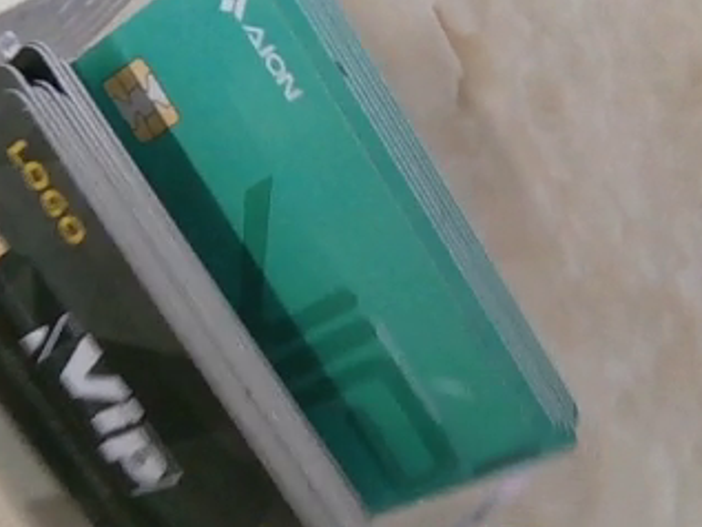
> Please report how much more distance separates the camera from the point at (654,167) than from the point at (342,107). A rough figure will do.
Approx. 0.13 m
> Please report how much more distance separates the camera from the point at (477,131) than from the point at (335,319). A rough figure will do.
Approx. 0.09 m
> How far is the point at (667,262) from where the picture was taken? A rough figure will do.
Approx. 0.25 m
> So how far away from us is the point at (590,481) in this picture? A rough figure will do.
Approx. 0.23 m
> Quick one: depth of the point at (501,34)? A rough figure will do.
Approx. 0.23 m
> how far apart the point at (342,107) and the point at (590,481)
A rough figure will do.
Approx. 0.15 m
